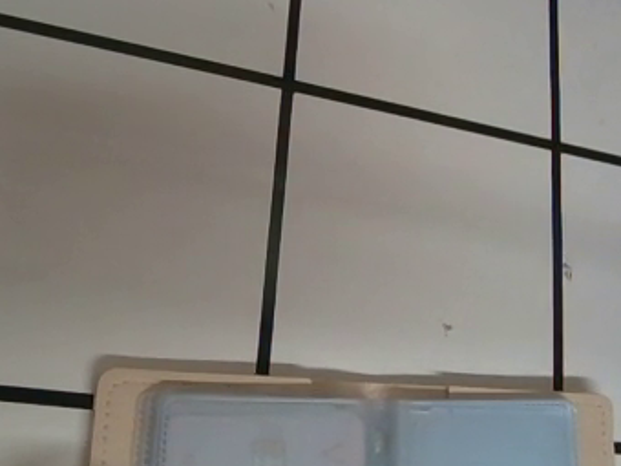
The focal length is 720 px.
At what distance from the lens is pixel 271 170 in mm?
215

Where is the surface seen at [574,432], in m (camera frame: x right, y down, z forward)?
(0.081, 0.061, 0.226)

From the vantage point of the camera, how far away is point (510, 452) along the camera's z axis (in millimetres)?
216

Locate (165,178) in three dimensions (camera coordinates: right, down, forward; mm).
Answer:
(-41, -15, 203)

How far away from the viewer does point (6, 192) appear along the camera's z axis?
0.186 metres

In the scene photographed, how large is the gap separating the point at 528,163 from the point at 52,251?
0.158 m

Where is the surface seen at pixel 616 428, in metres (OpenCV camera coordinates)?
(0.100, 0.064, 0.241)

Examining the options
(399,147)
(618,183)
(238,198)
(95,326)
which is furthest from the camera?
(618,183)

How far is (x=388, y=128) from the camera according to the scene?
0.233 meters

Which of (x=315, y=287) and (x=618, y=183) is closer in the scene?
(x=315, y=287)

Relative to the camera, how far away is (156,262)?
0.197m

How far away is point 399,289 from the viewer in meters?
0.222

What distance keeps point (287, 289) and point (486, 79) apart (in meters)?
0.105

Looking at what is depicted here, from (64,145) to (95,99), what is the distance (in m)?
0.016

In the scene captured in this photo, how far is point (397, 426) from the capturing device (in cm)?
20.5

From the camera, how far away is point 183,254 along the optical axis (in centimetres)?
20.0

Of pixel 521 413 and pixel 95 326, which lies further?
pixel 521 413

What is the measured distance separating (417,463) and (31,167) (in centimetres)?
13.4

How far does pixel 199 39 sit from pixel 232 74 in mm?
14

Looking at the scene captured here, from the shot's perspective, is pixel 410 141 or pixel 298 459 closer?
pixel 298 459

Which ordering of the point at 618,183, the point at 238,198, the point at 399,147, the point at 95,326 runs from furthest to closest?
the point at 618,183 → the point at 399,147 → the point at 238,198 → the point at 95,326

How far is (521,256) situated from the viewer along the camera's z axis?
0.790 feet

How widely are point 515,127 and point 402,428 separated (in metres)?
0.112
